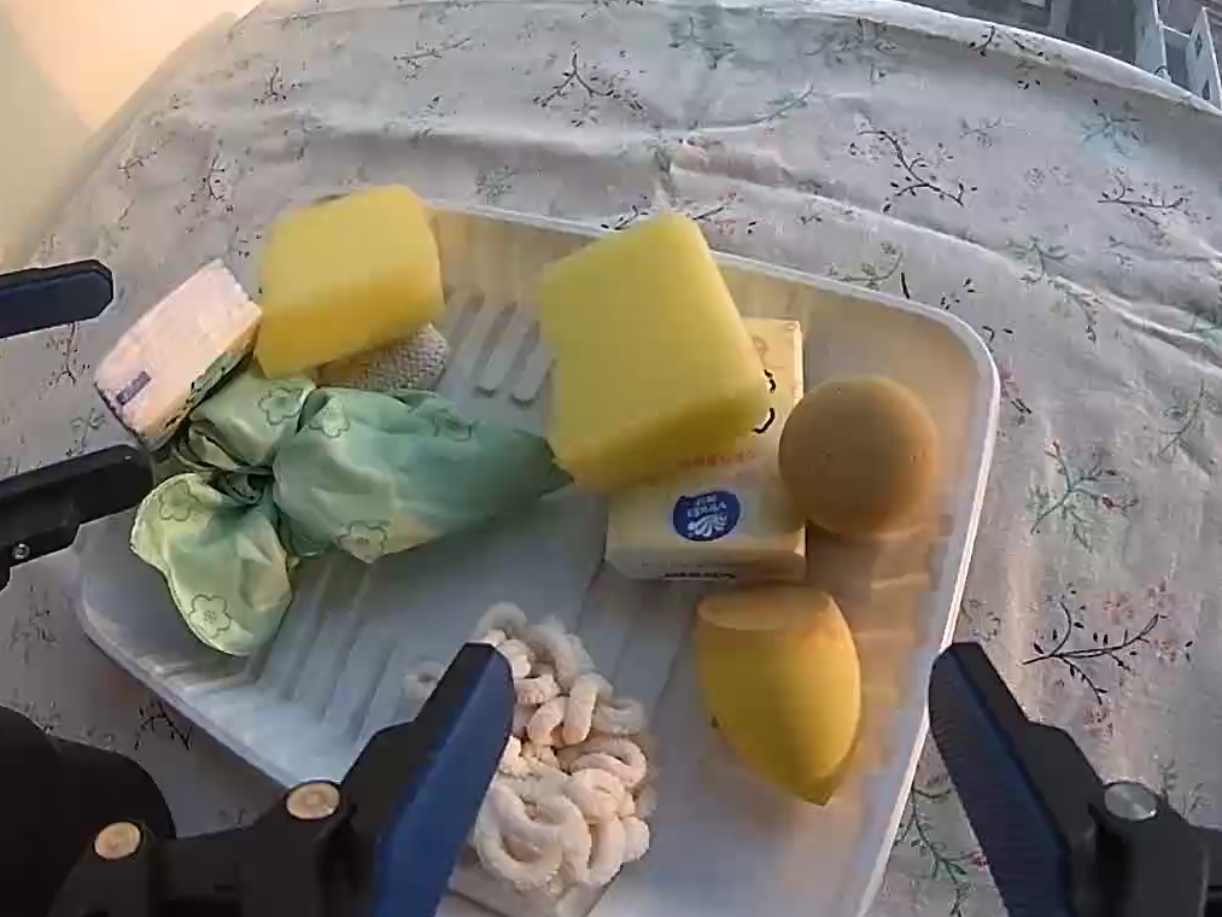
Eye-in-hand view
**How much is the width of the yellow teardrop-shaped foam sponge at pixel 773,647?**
About 3.8 centimeters

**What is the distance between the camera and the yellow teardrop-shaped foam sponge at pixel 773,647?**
About 16.8 centimeters

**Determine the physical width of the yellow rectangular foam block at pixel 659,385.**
About 5.2 centimeters

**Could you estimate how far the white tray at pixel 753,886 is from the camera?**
About 17.6 centimeters

